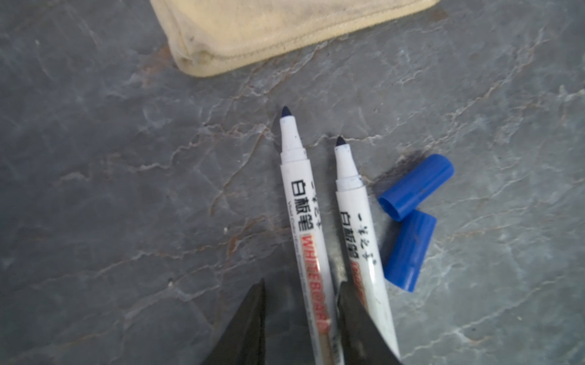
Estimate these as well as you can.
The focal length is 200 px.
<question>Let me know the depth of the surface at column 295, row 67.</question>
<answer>Approximately 10.0 centimetres.</answer>
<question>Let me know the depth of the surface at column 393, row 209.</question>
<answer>Approximately 9.8 centimetres.</answer>
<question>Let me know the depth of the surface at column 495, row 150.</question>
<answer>Approximately 11.1 centimetres.</answer>
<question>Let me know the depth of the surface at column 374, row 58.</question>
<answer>Approximately 10.4 centimetres.</answer>
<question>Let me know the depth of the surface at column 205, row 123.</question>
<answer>Approximately 9.6 centimetres.</answer>
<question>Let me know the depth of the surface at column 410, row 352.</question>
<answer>Approximately 10.6 centimetres.</answer>
